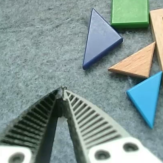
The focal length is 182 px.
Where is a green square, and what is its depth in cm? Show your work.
Position in the image: (130, 9)
Edges: (111, 11), (148, 10)
Span in the image = sqrt((148 - 111)**2 + (11 - 10)**2) = 37 px
Physical span ~ 3.4 cm
Depth = focal length * physical span / span in the image = 182 * 3.4 / 37 = 16.7 cm
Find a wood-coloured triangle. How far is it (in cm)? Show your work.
Position in the image: (136, 65)
Edges: (131, 55), (144, 78)
Span in the image = sqrt((144 - 131)**2 + (78 - 55)**2) = 26 px
Physical span ~ 2.3 cm
Depth = focal length * physical span / span in the image = 182 * 2.3 / 26 = 16.1 cm
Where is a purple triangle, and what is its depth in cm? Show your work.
Position in the image: (99, 39)
Edges: (87, 38), (119, 44)
Span in the image = sqrt((119 - 87)**2 + (44 - 38)**2) = 33 px
Physical span ~ 3.1 cm
Depth = focal length * physical span / span in the image = 182 * 3.1 / 33 = 17.1 cm
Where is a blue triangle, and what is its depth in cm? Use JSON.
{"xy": [146, 95], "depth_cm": 14.6}
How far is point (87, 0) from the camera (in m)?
0.202
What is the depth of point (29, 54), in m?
0.198
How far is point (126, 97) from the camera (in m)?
0.158
